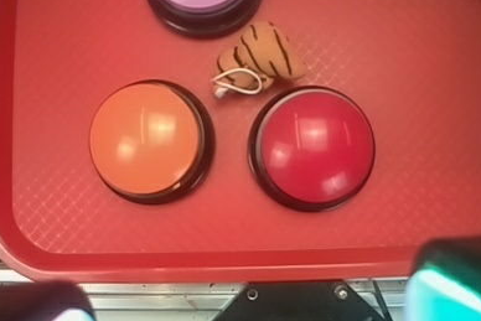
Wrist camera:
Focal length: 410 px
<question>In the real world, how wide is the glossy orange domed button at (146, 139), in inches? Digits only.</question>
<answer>3.1</answer>
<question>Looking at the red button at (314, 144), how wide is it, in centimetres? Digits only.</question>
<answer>8.4</answer>
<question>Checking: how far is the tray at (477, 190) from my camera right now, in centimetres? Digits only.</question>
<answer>29.7</answer>
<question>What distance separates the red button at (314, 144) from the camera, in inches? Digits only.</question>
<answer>10.4</answer>
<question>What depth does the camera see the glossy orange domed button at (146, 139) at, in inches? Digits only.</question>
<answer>10.3</answer>
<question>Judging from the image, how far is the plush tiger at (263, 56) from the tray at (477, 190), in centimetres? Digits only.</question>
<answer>18.6</answer>
